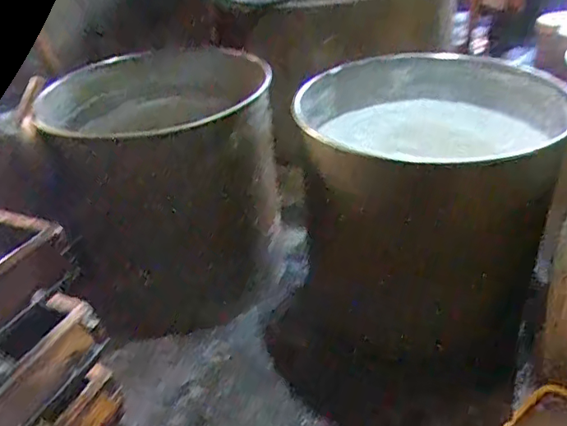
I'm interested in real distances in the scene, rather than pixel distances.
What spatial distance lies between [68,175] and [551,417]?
148.6 centimetres

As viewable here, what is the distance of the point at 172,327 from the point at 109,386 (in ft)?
3.44

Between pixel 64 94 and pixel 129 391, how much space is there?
3.470 ft

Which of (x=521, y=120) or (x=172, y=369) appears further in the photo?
(x=172, y=369)

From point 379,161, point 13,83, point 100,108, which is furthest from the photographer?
point 13,83

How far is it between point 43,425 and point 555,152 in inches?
54.47

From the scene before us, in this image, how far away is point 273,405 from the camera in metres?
1.59

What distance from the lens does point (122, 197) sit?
1.57 m

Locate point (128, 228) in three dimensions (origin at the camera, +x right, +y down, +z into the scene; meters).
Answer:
(-0.490, 0.048, 1.649)

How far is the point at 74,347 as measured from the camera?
27.26 inches

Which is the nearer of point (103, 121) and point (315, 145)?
point (315, 145)

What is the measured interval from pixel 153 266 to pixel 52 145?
493 millimetres

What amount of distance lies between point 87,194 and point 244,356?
711 millimetres

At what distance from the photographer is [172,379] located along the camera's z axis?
1.71 m

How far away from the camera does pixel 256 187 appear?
195.3 centimetres

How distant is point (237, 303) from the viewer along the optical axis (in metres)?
1.78

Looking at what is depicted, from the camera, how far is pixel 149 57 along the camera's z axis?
1857 millimetres

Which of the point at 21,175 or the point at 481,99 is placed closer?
the point at 481,99

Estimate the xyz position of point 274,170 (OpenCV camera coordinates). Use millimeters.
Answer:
(-35, -155, 1912)

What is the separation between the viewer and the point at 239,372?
5.314ft

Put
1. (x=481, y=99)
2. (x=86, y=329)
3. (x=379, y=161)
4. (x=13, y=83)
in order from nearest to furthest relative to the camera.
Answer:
(x=86, y=329) → (x=379, y=161) → (x=481, y=99) → (x=13, y=83)

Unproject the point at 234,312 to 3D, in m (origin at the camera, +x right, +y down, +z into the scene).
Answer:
(-0.167, 0.338, 1.776)

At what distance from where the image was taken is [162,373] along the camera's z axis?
5.645ft
